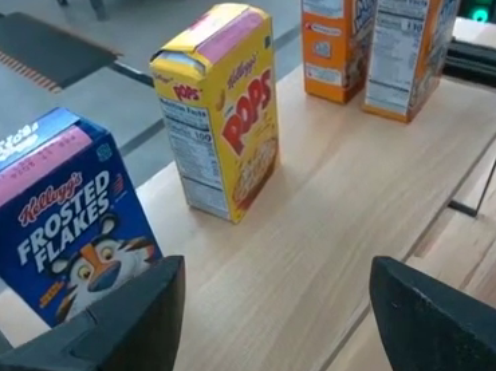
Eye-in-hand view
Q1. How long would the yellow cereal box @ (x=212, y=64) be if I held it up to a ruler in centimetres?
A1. Looks like 13.1 cm.

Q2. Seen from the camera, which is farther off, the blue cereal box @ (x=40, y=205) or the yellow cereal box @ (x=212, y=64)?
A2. The yellow cereal box is the farther one.

